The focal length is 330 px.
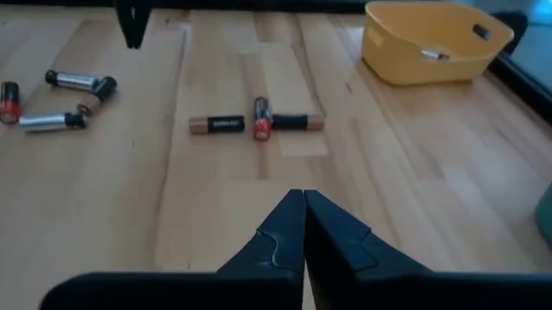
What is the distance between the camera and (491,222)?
0.818ft

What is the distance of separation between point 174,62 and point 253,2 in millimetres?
190

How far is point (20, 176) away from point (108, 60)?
0.17m

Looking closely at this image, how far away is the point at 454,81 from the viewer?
1.293ft

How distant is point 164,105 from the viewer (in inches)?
12.29

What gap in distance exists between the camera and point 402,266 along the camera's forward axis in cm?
6.0

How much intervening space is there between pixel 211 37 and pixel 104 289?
16.77 inches

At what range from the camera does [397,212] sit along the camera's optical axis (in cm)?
24.8

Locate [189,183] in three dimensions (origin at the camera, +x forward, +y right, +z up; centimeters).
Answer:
(24.9, -6.7, -2.1)

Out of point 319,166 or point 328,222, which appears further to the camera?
point 319,166

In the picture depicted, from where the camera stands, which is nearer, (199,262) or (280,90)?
(199,262)

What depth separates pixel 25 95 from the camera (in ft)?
0.99

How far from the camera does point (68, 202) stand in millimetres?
226

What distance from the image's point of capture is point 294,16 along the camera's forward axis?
0.49m

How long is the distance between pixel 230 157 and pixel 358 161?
0.361 ft

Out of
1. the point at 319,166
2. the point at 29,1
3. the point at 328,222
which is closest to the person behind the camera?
the point at 328,222

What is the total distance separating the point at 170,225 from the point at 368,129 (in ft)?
0.65

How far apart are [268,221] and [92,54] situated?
1.237 feet

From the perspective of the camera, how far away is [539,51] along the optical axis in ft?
8.16

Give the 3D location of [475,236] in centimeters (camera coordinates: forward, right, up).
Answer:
(23.8, 14.4, -5.9)

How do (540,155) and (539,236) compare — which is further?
(540,155)

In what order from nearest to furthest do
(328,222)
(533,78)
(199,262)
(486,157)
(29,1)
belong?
1. (328,222)
2. (199,262)
3. (486,157)
4. (533,78)
5. (29,1)

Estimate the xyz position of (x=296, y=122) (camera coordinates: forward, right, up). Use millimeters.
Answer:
(297, 18, 29)
